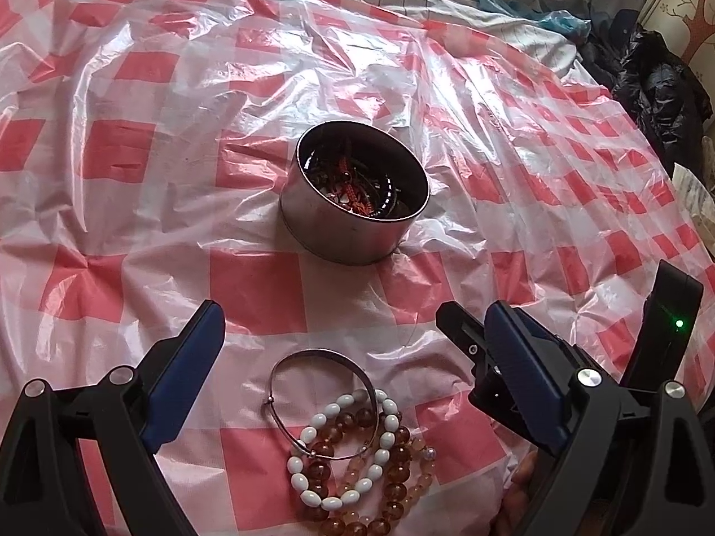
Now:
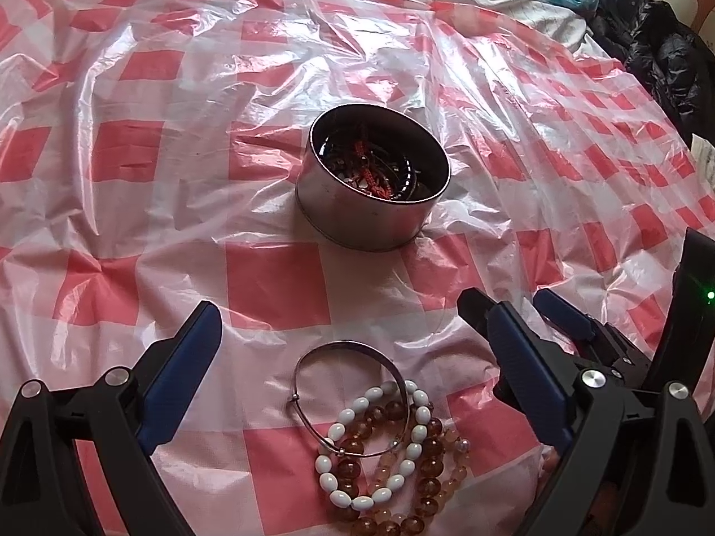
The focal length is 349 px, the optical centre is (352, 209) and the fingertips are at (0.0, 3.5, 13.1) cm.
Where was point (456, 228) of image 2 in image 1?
[432, 246]
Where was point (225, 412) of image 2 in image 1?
[203, 411]
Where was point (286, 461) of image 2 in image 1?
[259, 460]
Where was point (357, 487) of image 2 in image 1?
[327, 488]
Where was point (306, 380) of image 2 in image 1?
[281, 384]
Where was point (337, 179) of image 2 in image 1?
[319, 193]
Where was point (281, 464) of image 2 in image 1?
[255, 463]
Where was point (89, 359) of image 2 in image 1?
[73, 353]
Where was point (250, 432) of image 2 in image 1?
[226, 431]
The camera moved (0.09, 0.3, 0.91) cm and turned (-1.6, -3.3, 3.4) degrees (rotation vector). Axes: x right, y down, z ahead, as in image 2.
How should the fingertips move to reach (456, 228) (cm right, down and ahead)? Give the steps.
Match in image 1: (432, 246)
Lens distortion: small
Corrected for the turn = (432, 246) rotated by (1.6, 3.3, -3.4) degrees = (455, 231)
Parallax in y = 231 − 228 = 3 px, too small to triangulate
Depth ≈ 25.2 cm
Right of the camera ≈ 7.8 cm
Down from the camera ≈ 1.4 cm
From the fingertips = (right, down, depth) − fingertips = (7.8, 1.4, 25.2) − (0.0, 3.5, 13.1) = (7.8, -2.1, 12.1) cm
Between the fingers? no
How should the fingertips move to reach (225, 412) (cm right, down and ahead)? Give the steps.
Match in image 1: (203, 411)
Lens distortion: too large to triangulate
Depth ≈ 13.6 cm
Right of the camera ≈ -6.0 cm
Down from the camera ≈ 9.5 cm
From the fingertips = (right, down, depth) − fingertips = (-6.0, 9.5, 13.6) − (0.0, 3.5, 13.1) = (-6.0, 6.0, 0.5) cm
Between the fingers? no
